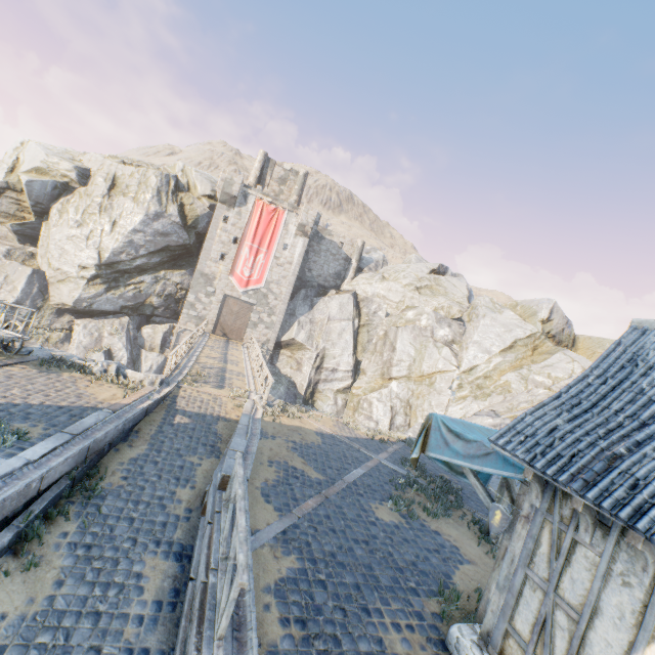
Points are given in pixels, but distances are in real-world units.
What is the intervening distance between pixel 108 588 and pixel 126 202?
31.2 m

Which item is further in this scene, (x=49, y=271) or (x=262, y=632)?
(x=49, y=271)

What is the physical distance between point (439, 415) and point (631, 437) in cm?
427

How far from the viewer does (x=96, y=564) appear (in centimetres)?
633

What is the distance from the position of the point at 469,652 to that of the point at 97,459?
8.96 meters

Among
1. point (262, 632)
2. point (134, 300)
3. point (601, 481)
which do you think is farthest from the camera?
point (134, 300)

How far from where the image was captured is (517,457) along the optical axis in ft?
17.0

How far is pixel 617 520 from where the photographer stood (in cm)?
383

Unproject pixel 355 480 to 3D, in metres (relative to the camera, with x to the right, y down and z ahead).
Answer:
(0.90, 4.91, 10.51)

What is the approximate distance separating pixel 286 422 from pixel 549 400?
10.1m

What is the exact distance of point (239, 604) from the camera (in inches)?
196

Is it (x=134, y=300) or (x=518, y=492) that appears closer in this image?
(x=518, y=492)

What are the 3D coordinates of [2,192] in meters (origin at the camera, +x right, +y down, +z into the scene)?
(-28.96, -11.99, 29.19)

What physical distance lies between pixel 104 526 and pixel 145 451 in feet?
8.57

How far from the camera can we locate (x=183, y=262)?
3178 centimetres

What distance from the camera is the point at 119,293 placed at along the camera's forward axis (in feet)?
93.6

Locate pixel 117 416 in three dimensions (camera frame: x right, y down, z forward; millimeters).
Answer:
(-6046, 2545, 9414)

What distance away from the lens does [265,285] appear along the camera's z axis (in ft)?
105

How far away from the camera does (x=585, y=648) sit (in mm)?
4082

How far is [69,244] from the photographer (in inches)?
1096

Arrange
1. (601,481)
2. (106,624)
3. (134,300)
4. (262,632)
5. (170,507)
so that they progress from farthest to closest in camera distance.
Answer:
(134,300) > (170,507) > (106,624) > (262,632) > (601,481)

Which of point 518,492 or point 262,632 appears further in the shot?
point 518,492

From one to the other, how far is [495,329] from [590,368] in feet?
77.5
